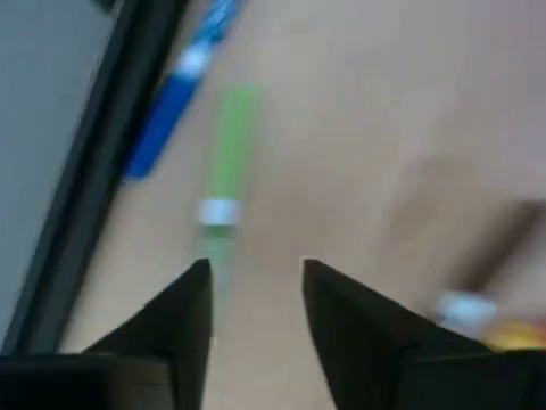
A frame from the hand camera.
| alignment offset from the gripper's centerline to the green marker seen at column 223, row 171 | 9 mm to the left; 19 mm up |
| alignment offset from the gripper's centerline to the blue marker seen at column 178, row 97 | 27 mm to the left; 47 mm up |
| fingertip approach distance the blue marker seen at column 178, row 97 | 56 mm |
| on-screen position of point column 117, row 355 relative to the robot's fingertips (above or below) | below |
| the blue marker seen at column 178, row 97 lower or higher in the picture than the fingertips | higher |
